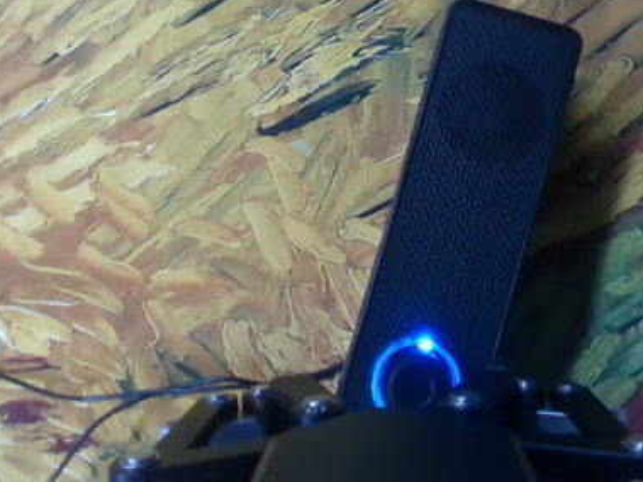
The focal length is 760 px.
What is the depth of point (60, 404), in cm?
37.4
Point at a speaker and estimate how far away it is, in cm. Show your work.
Position in the image: (489, 123)
Opposite edges: (395, 199), (528, 237)
Size in pixels = sqrt((528 - 395)^2 + (237 - 199)^2) = 138 px
Physical size ≈ 5.6 cm
Distance = focal length * physical size / size in pixels = 760 * 5.6 / 138 = 30.8 cm
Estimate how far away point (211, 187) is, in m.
0.38
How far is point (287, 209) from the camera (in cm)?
37.5
